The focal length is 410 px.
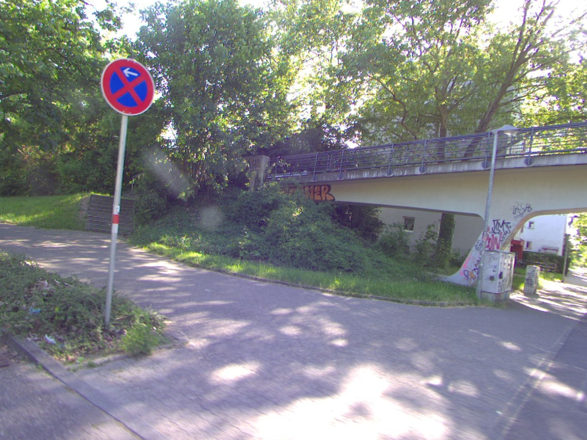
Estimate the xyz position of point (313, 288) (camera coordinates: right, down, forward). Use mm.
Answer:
(435, 1531, 9526)

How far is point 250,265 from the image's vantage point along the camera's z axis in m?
11.3

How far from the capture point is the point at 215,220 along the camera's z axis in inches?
643

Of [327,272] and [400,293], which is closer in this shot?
[400,293]

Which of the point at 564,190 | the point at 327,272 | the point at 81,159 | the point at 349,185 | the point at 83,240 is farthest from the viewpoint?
the point at 81,159

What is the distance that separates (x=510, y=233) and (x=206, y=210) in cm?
1163

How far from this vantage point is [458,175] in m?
16.2

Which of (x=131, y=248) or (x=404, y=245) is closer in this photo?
(x=131, y=248)

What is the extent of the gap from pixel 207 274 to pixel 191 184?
9.34 m

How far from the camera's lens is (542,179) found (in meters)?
15.0

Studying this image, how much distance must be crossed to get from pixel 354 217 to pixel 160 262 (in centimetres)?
1633

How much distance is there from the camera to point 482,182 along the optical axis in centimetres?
1600

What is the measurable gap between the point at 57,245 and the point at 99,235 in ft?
13.6

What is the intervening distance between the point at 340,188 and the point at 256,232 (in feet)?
16.2

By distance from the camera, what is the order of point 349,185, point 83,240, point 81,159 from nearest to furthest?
point 83,240 < point 349,185 < point 81,159

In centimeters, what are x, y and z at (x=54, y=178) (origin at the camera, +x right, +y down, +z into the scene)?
(-1362, -230, 2226)

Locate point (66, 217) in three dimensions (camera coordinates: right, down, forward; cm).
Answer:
(-956, -11, 1652)

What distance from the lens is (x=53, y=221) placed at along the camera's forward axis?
621 inches

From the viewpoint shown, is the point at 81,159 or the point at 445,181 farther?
the point at 81,159

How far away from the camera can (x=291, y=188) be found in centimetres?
2039

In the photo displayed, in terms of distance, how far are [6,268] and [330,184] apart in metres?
14.7

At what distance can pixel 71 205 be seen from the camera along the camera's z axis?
58.3 feet

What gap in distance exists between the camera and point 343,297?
30.0ft
